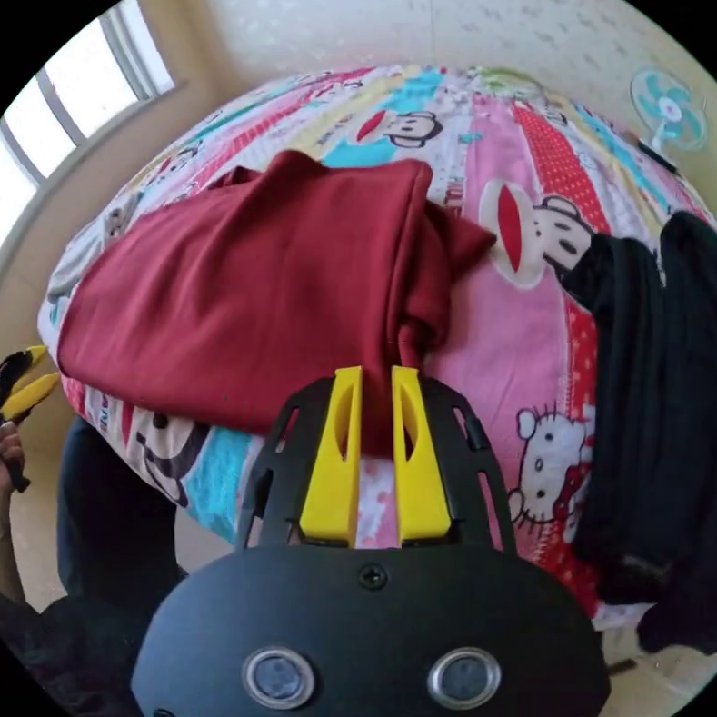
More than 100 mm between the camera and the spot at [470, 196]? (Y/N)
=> Y.
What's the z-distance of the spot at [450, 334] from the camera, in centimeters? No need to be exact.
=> Looks like 19 cm.
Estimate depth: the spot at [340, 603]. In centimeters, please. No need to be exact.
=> Estimated at 4 cm.
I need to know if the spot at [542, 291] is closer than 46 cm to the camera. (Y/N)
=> Y.
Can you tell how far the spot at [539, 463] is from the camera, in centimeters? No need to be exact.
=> 14 cm from the camera.
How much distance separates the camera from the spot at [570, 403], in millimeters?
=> That's 156 mm.
